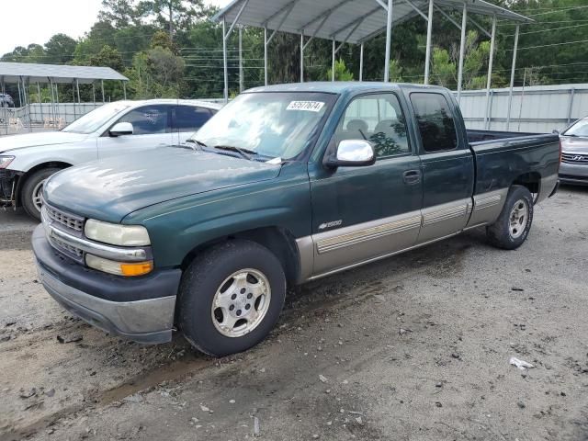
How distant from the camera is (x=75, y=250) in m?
3.14

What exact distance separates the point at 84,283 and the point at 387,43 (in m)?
8.99

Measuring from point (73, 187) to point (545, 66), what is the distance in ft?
168

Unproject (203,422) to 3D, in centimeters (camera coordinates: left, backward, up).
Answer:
(51, -276, -114)

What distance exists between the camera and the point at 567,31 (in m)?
45.8

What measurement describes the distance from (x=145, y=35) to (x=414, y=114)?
82906mm

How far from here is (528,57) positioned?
46.9m

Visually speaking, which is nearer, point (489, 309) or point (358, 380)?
point (358, 380)

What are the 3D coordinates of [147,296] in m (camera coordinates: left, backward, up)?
(0.87, -2.90, -0.45)

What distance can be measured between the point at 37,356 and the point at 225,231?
164 centimetres

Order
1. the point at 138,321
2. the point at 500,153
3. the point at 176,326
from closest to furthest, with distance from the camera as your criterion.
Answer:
the point at 138,321, the point at 176,326, the point at 500,153

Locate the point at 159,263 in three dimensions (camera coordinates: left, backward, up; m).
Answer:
(0.81, -2.94, -0.26)

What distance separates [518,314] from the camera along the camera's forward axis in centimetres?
426

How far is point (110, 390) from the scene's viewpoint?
121 inches

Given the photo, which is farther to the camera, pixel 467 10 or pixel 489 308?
pixel 467 10

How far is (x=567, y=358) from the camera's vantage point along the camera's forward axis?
3537mm

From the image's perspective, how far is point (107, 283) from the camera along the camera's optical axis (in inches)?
115

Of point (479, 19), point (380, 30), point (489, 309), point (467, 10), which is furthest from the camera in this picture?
point (479, 19)

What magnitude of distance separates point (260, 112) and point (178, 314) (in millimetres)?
2026

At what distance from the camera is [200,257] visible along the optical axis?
3.19 m

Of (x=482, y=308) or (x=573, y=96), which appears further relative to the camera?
(x=573, y=96)

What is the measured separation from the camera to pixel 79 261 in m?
3.11

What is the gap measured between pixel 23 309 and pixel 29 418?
5.52 feet
